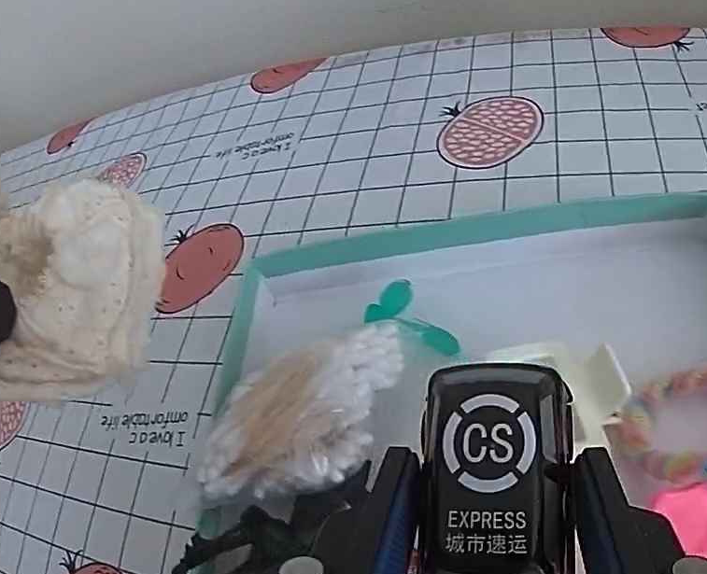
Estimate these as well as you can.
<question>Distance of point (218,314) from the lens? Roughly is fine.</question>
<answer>Approximately 0.32 m.</answer>
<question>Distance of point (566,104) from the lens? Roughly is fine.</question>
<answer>Approximately 0.33 m.</answer>
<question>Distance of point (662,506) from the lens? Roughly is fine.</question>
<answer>Approximately 0.15 m.</answer>
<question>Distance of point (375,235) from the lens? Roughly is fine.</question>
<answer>Approximately 0.27 m.</answer>
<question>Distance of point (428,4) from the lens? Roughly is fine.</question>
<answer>Approximately 0.45 m.</answer>
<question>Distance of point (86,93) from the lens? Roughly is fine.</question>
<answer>Approximately 0.62 m.</answer>
